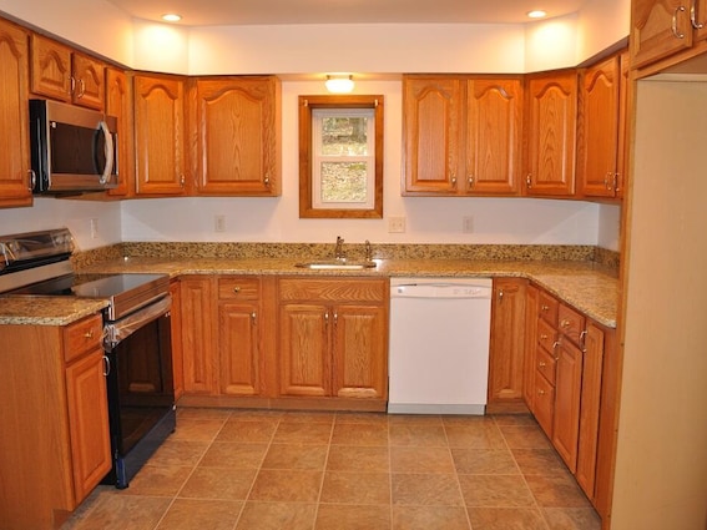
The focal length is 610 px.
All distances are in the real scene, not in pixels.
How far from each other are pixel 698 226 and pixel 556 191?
5.23ft

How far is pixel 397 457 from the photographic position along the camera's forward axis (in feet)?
10.6

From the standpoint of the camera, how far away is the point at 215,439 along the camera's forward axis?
3.45 m

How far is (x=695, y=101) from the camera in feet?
6.88

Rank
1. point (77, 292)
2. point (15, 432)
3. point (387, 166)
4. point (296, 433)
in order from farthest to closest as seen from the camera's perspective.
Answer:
point (387, 166) → point (296, 433) → point (77, 292) → point (15, 432)

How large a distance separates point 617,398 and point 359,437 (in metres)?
1.63

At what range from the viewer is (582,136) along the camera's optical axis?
11.5 ft

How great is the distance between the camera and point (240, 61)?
153 inches

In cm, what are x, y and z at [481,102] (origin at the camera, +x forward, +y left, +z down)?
(383, -80, -101)

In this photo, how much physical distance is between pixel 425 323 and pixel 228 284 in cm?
123

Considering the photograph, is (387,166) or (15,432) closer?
(15,432)

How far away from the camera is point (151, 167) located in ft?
12.6

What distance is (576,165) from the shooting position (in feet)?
11.6

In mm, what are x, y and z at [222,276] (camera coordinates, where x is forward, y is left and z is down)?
(3770, 801, 69)

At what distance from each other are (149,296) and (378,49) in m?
2.04

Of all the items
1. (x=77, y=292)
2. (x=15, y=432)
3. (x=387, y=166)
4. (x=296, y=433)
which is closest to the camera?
(x=15, y=432)

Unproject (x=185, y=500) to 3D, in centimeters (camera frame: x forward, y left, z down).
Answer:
(279, 76, 107)

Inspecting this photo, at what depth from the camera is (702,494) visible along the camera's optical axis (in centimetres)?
225

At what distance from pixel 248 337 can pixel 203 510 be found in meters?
1.27

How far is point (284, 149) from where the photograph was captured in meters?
4.20

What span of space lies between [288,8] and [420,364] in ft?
7.29

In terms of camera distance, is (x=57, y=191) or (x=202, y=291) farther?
(x=202, y=291)

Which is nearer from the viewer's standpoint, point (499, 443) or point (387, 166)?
point (499, 443)
